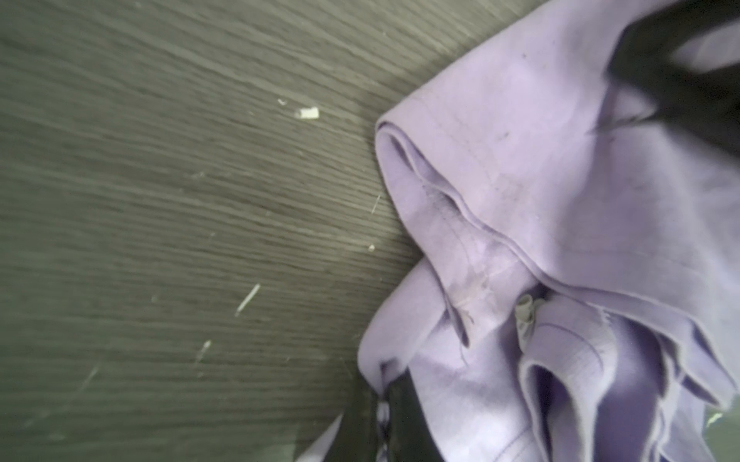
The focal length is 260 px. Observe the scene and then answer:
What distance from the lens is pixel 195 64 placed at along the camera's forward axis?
71mm

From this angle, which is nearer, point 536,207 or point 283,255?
point 283,255

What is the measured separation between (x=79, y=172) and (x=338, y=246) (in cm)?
6.8

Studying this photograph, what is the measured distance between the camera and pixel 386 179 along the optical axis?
0.301 feet

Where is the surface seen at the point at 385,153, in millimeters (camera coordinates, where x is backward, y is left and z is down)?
(-90, -2, -22)

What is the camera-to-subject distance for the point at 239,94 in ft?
0.247

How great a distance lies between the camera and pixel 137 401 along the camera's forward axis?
7.1 centimetres

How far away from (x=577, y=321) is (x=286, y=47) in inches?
5.26

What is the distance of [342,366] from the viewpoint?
0.094 metres

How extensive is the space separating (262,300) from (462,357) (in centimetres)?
8.0

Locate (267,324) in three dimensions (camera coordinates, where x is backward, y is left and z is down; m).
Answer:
(-0.083, 0.036, 0.031)

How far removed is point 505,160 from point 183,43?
0.360 feet

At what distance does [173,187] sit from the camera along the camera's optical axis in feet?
0.233

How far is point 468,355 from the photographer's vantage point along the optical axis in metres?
0.107

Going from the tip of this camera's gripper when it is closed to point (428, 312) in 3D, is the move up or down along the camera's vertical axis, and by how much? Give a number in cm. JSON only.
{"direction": "up", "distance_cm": 2.1}

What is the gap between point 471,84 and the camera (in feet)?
0.319

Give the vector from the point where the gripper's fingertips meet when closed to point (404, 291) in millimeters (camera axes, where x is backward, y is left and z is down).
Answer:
(-1, -10, -27)

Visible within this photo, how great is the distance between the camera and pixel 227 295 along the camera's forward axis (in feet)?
0.255

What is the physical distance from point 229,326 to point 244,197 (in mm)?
37

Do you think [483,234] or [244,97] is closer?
[244,97]

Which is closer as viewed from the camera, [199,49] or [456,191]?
[199,49]

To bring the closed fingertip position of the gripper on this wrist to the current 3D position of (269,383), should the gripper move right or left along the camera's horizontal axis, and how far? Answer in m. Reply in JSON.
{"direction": "left", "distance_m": 0.035}

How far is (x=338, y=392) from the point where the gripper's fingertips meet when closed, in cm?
1.6

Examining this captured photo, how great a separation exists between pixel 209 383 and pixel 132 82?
8.1 centimetres

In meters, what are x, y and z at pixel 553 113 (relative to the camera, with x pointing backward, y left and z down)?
(-0.106, -0.071, -0.041)
